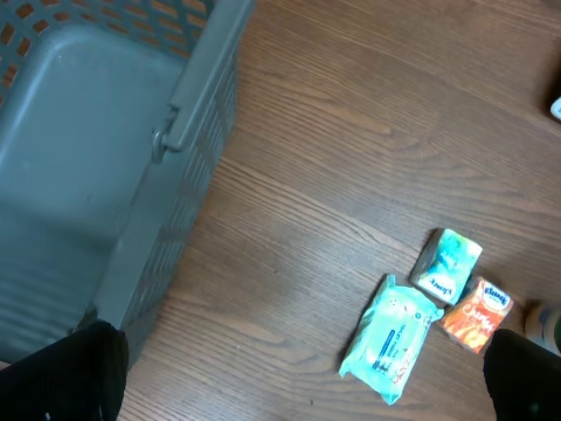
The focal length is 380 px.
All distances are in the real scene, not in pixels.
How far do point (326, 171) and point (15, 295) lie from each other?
36.6 centimetres

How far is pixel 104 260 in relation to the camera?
1.383ft

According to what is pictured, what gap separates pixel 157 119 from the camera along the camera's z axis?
0.436 m

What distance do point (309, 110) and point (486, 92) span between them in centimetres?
23.0

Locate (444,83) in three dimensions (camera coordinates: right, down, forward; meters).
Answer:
(0.209, -0.161, 0.468)

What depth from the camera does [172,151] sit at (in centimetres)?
19.0

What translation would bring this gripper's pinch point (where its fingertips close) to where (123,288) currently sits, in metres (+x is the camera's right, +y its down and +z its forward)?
(-0.081, 0.004, 0.094)

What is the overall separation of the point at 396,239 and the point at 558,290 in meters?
0.214

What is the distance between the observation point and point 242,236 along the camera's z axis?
0.447 metres

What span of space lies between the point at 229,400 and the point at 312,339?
4.52 inches

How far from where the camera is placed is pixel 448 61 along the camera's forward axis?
0.471 m

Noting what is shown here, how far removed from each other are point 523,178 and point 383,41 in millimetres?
246

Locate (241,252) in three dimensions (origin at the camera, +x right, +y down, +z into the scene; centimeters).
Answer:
(-4.5, 4.8, 44.5)

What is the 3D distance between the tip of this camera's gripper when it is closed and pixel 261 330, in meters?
0.358

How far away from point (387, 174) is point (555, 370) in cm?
40.2

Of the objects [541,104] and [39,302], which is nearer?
[39,302]

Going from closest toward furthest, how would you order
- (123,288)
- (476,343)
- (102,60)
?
(123,288) < (476,343) < (102,60)

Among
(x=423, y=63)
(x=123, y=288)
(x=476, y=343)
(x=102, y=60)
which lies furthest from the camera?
(x=423, y=63)

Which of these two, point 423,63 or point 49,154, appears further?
point 423,63

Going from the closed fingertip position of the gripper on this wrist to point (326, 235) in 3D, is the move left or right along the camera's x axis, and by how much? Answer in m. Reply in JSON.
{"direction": "right", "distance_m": 0.050}

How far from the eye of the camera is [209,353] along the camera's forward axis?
0.434 metres

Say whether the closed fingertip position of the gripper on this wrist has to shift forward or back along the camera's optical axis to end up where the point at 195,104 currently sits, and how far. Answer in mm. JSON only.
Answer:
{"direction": "forward", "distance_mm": 89}

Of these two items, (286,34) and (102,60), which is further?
(286,34)

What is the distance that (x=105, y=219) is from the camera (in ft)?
1.397

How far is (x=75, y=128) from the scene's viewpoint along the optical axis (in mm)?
435

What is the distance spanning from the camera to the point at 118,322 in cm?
18.7

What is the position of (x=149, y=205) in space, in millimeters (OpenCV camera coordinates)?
(-64, -3, 191)
